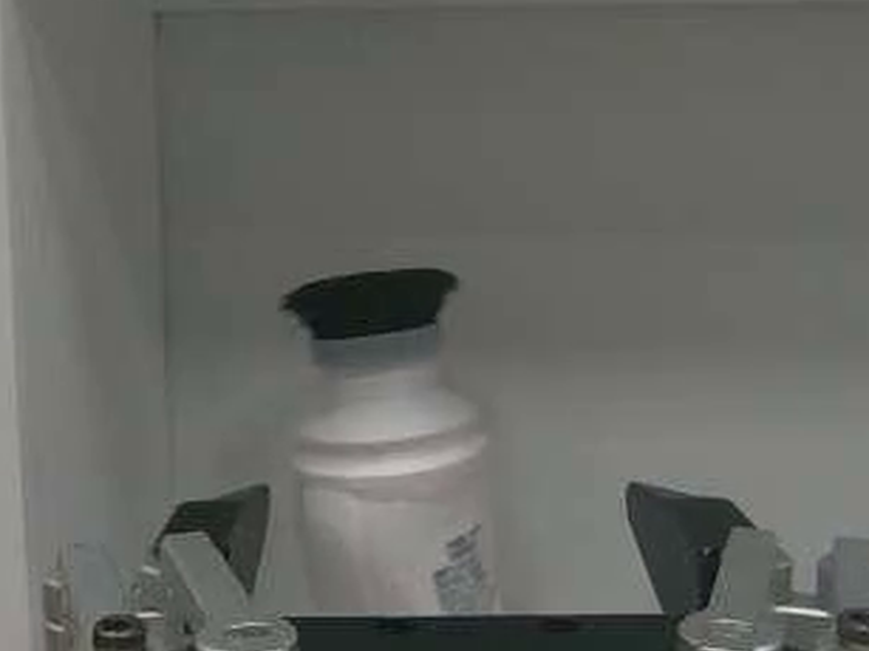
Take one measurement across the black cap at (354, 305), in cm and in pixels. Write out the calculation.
Real size: about 3.0 cm
Endpoints: (296, 314), (448, 292)
Size in the image = sqrt((448 - 296)^2 + (314 - 292)^2) = 154 px
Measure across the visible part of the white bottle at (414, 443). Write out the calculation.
Real size: about 3.7 cm
Endpoints: (295, 452), (484, 438)
Size in the image = sqrt((484 - 295)^2 + (452 - 438)^2) = 190 px
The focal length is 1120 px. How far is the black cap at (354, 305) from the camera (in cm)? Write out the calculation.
Depth = focal length * real size / size in the image = 1120 * 3.0 / 154 = 21.8 cm
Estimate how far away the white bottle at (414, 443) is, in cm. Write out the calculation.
Depth = focal length * real size / size in the image = 1120 * 3.7 / 190 = 21.8 cm
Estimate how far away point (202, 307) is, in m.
0.263
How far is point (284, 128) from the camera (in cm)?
25.8
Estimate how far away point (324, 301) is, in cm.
21.5
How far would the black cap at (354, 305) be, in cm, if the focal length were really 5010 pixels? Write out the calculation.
Depth = focal length * real size / size in the image = 5010 * 3.0 / 154 = 97.6 cm
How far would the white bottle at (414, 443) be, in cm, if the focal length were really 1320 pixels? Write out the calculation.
Depth = focal length * real size / size in the image = 1320 * 3.7 / 190 = 25.7 cm
